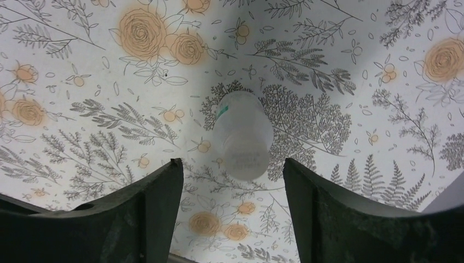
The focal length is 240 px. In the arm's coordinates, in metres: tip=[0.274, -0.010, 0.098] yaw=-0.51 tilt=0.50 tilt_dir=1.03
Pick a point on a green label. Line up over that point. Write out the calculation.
Green label: pixel (226, 108)
Going straight down, the gripper lands at: (232, 163)
Offset right in the picture ≈ -0.004 m
Offset up in the picture ≈ 0.024 m
Picture right, in the arm's axes = (cos(yaw), sin(yaw)) = (cos(-0.51), sin(-0.51)) = (0.873, -0.488)
Picture up, in the arm's axes = (-sin(yaw), cos(yaw)) = (0.488, 0.873)
Move = offset right * picture right + offset up * picture up = -0.004 * (0.873, -0.488) + 0.024 * (0.488, 0.873) = (0.008, 0.023) m
New position = tip + move = (0.274, -0.010) + (0.008, 0.023) = (0.282, 0.013) m
Distance to move = sqrt(0.008^2 + 0.023^2) = 0.024 m
Lined up before moving (within 0.02 m)? 0.024 >= 0.02, so no
